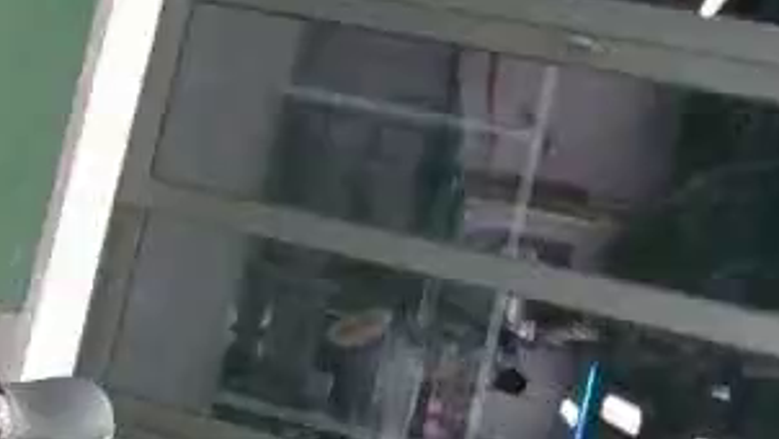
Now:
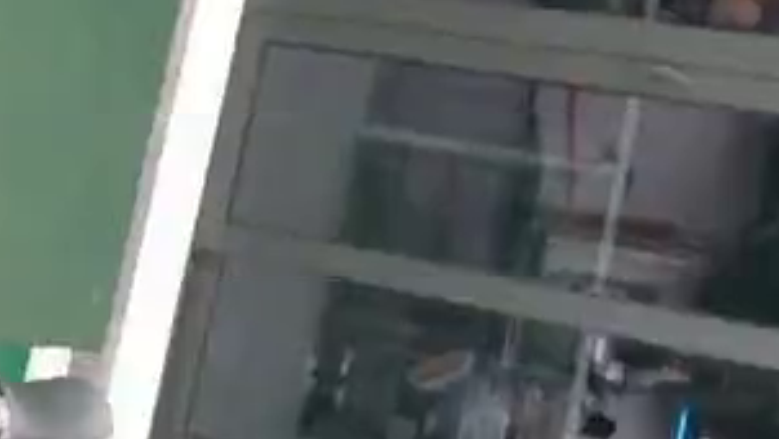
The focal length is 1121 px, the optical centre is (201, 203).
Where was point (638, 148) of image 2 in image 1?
[555, 113]
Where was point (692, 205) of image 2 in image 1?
[606, 169]
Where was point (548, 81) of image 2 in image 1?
[469, 46]
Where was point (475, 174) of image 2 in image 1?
[397, 135]
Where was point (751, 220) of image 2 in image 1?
[659, 187]
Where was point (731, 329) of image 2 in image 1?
[636, 291]
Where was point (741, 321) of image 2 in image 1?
[646, 284]
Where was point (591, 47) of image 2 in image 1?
[513, 14]
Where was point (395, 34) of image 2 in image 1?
out of view
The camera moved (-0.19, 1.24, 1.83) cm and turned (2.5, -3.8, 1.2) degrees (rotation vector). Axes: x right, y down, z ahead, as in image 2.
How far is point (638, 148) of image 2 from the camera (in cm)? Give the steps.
Same point in image 1: (555, 113)
Lens distortion: small
Without the rotation = (555, 113) rotated by (-2.5, 3.8, -1.2) degrees = (636, 152)
Disparity in y = 152 - 148 = 4 px, too small to triangulate
Depth ≈ 287.9 cm
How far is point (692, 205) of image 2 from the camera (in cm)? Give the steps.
Same point in image 1: (606, 169)
Lens distortion: small
Without the rotation = (606, 169) rotated by (-2.5, 3.8, -1.2) degrees = (692, 208)
Disparity in y = 208 - 205 = 3 px, too small to triangulate
Depth ≈ 283.2 cm
